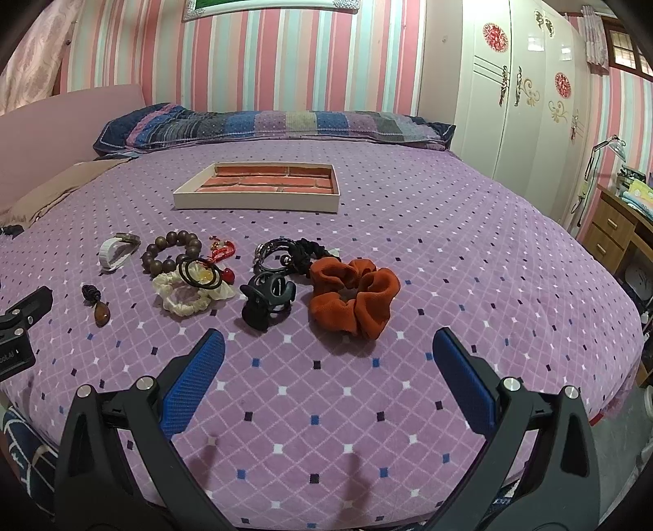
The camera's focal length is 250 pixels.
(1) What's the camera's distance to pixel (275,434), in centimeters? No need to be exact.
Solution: 16 centimetres
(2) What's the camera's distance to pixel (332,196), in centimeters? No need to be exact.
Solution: 44 centimetres
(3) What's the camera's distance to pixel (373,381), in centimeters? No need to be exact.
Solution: 20 centimetres
